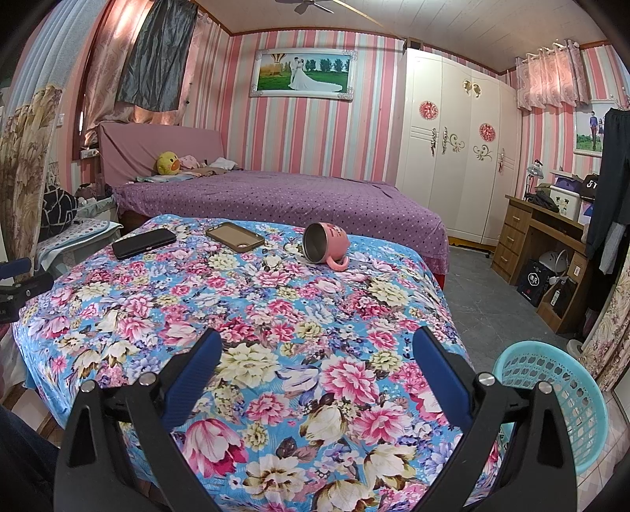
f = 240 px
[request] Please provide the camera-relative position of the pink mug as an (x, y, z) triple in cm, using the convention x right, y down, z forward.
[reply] [1.8, -3.0, 45.5]
